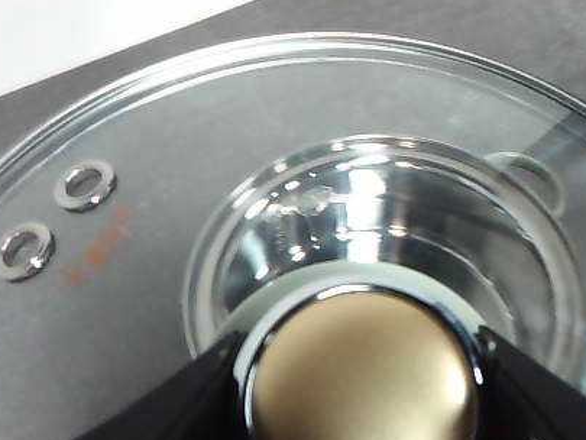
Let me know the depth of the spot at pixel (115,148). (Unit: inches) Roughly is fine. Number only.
10

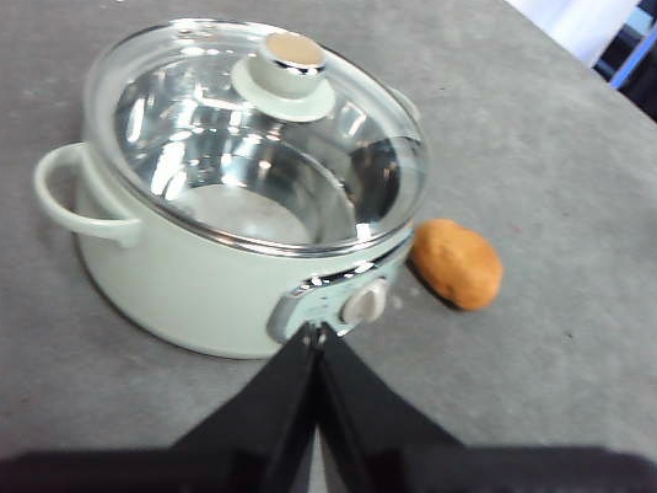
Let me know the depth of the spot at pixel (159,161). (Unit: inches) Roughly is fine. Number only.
17

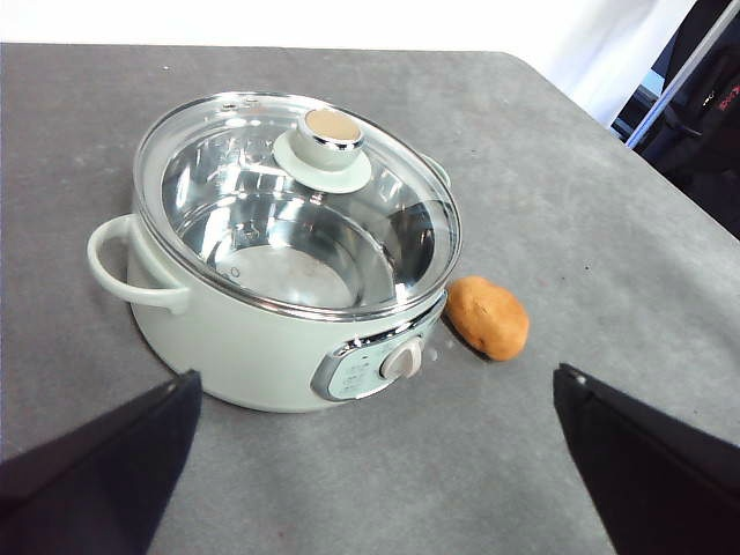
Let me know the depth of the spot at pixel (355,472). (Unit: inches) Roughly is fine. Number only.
16

